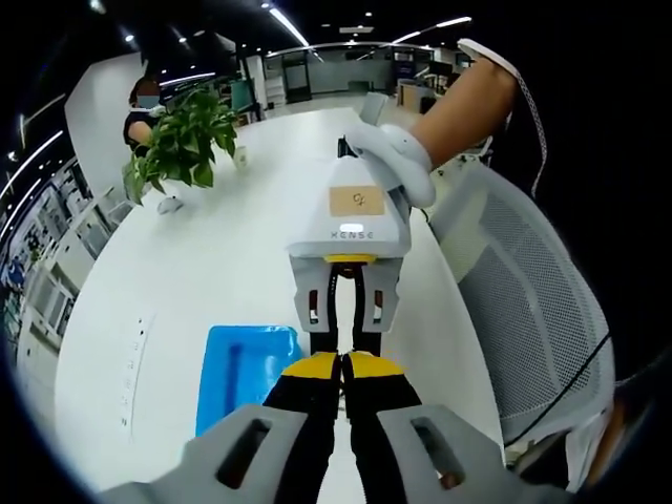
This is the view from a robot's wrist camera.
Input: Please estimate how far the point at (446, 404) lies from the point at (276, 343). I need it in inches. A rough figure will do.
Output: About 9in, straight-line.
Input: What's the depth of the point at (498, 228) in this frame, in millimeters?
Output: That's 290mm.
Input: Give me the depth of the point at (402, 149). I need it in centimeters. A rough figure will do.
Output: Somewhere near 10cm.
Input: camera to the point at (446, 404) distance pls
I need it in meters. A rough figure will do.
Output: Close to 0.20m.
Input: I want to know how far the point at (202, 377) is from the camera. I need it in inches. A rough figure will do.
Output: It's roughly 8in from the lens.
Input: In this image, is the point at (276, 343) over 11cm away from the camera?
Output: Yes
